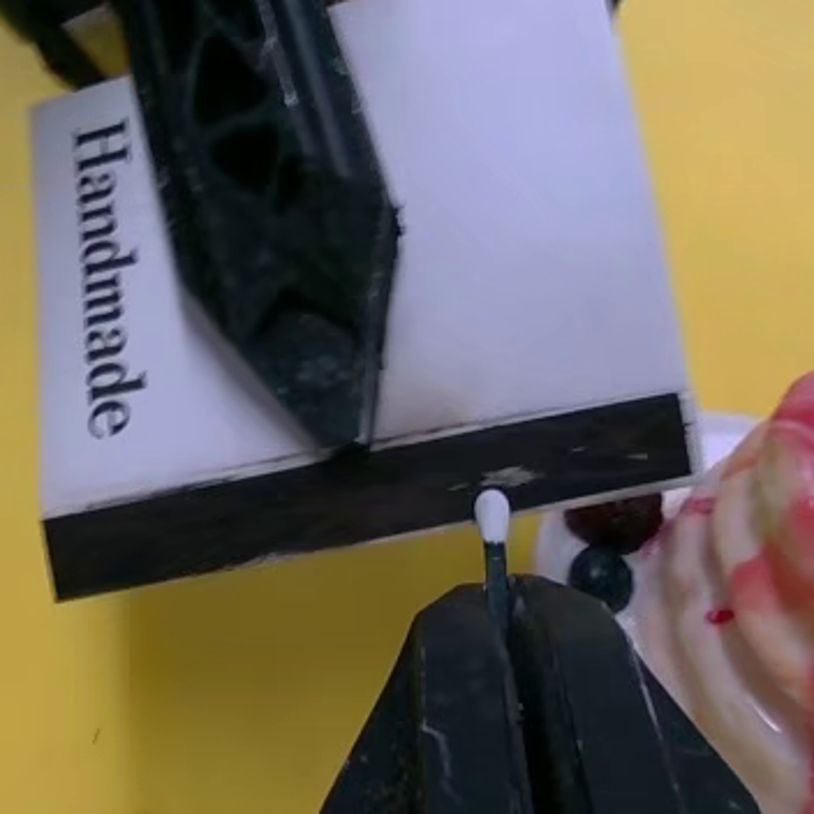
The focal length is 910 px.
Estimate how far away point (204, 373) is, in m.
0.117
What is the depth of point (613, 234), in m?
0.115
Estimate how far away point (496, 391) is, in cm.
11.2
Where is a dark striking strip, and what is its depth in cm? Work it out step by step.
Location: (623, 447)
Opposite edges: (48, 557), (686, 433)
Span in the image = √((686 − 48)² + (557 − 433)²) = 650 px
Physical span ≈ 8.3 cm
Distance from the camera = focal length × physical span ÷ span in the image = 910 × 8.3 ÷ 650 = 11.6 cm
